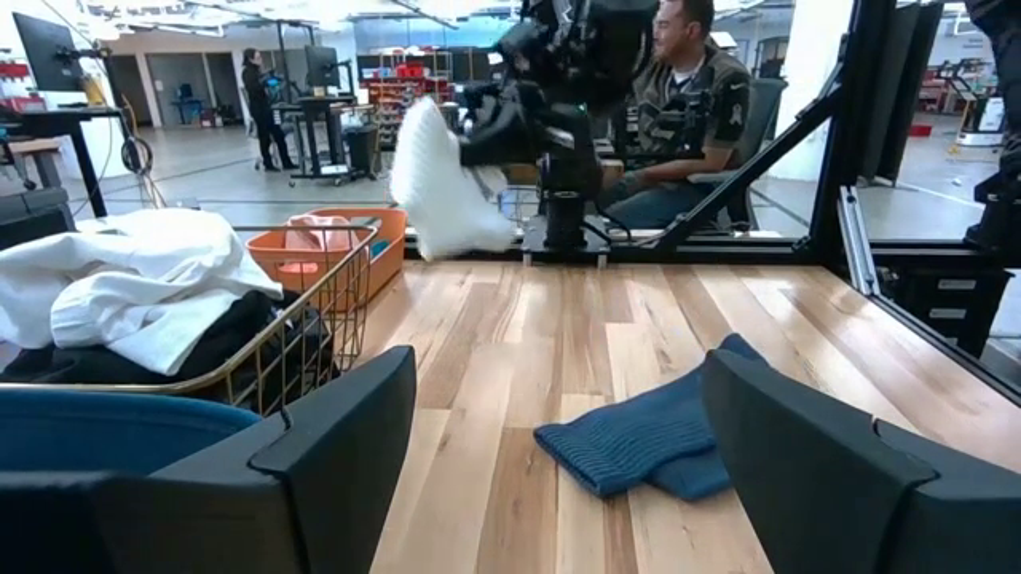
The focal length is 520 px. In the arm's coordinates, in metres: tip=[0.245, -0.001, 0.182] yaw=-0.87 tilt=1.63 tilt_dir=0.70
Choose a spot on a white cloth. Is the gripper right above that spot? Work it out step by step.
White cloth: pixel (458, 222)
Spot straight below the gripper: below the picture
Error right in the picture ≈ -0.065 m
Error up in the picture ≈ 0.390 m
Picture right, in the arm's axes = (cos(yaw), sin(yaw)) = (cos(-0.87), sin(-0.87)) = (0.645, -0.764)
Picture up, in the arm's axes = (-sin(yaw), cos(yaw)) = (0.764, 0.645)
Move = error right · picture right + error up · picture up = -0.065 · (0.645, -0.764) + 0.390 · (0.764, 0.645) = (0.256, 0.301) m
Target = tip + move = (0.245, -0.001) + (0.256, 0.301) = (0.501, 0.300) m
Length of the move = √(0.256² + 0.301²) = 0.395 m
Lined up (within 0.02 m)? 0.395 ≥ 0.02, so no
